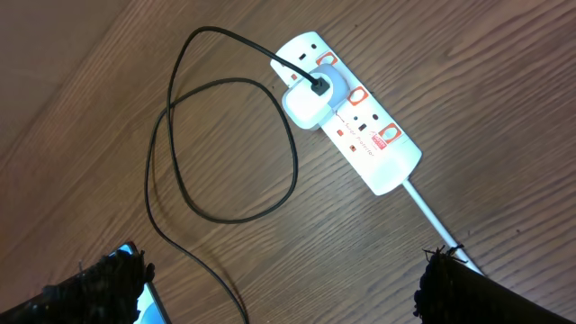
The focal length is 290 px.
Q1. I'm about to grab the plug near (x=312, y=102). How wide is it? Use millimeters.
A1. Close to 66 mm.

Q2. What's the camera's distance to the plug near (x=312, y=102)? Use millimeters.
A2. The camera is 303 mm from the plug near (x=312, y=102).

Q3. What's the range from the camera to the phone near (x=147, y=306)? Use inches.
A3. The depth is 17.3 in.

